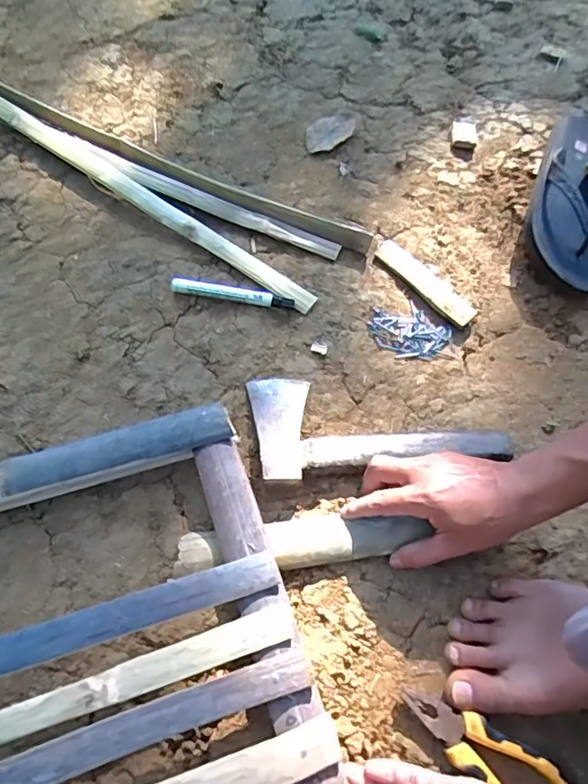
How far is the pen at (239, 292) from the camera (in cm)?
62.0
